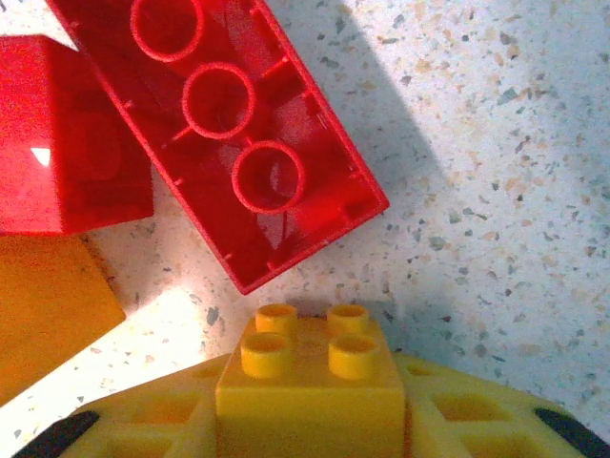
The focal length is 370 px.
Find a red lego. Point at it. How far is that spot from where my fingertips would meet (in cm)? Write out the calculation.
Where the fingertips would meet: pixel (311, 371), depth ≈ 9.3 cm
Red lego: pixel (74, 169), depth ≈ 6.4 cm
Ahead = object depth − fingertip depth = 6.4 − 9.3 = -2.9 cm
Right of the fingertips ≈ -4.1 cm
Down from the fingertips ≈ -4.6 cm
Straight-line distance = √(ahead² + right² + down²) = √((-2.9)² + (-4.1)² + (-4.6)²) = 6.8 cm
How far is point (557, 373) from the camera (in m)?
0.090
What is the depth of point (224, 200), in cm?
7.8
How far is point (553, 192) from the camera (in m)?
0.084
